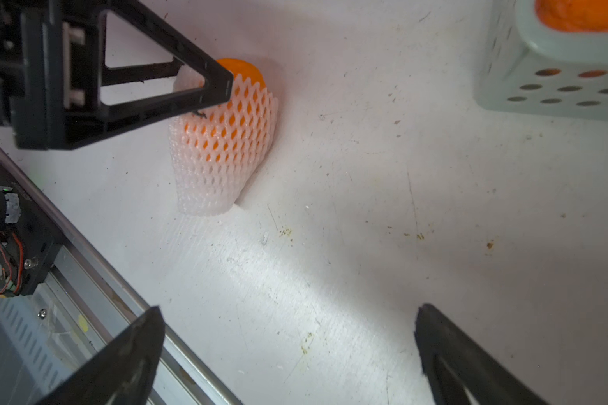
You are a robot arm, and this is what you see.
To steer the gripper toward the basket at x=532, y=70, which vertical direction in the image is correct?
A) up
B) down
A)
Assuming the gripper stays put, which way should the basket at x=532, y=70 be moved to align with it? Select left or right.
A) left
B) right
A)
